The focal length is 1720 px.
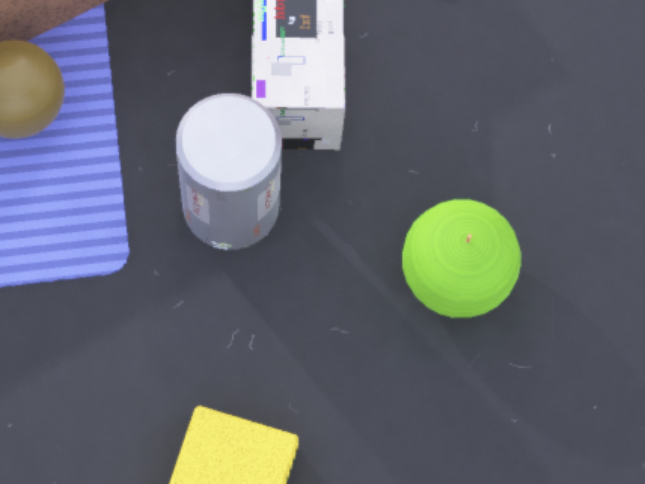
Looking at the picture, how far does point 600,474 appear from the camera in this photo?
113.4 cm

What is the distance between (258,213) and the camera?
1118 millimetres

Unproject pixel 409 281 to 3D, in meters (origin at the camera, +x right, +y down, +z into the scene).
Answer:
(0.057, 0.026, 1.132)

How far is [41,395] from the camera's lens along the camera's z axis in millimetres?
1137

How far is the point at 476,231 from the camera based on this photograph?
1109 millimetres

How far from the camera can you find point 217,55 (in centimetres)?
122.1

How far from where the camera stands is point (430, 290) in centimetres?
111.5

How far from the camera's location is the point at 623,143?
47.69 inches

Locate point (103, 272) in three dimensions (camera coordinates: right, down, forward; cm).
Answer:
(-14.8, 2.0, 116.4)

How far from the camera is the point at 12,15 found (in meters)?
1.172

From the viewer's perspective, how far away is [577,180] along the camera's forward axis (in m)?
1.201
